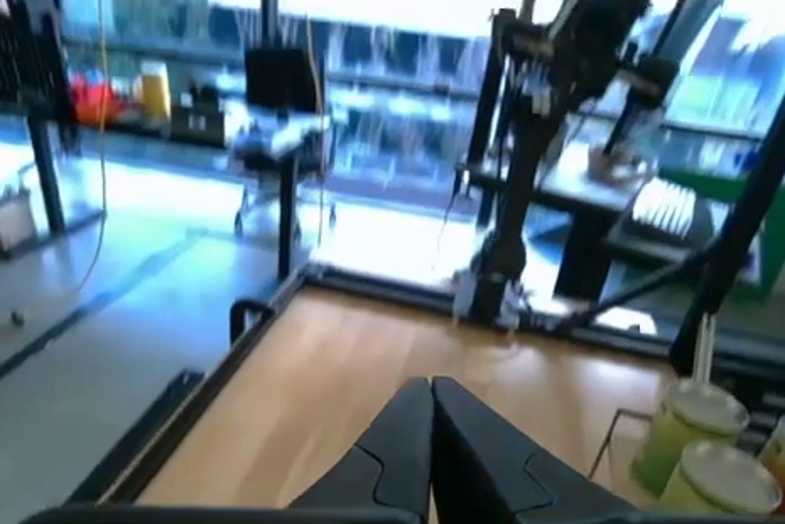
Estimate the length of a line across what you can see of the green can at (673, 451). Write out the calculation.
Actual span: about 11.5 cm
Endpoints: (645, 490), (720, 390)
Span in pixels = sqrt((720 - 645)^2 + (490 - 390)^2) = 125 px
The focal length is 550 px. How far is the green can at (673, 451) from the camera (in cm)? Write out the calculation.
Depth = focal length * actual span / span in pixels = 550 * 11.5 / 125 = 50.6 cm
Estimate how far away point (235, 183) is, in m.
4.050
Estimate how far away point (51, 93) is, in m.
2.312
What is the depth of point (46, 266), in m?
2.796
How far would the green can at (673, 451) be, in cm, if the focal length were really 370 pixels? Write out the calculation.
Depth = focal length * actual span / span in pixels = 370 * 11.5 / 125 = 34.0 cm
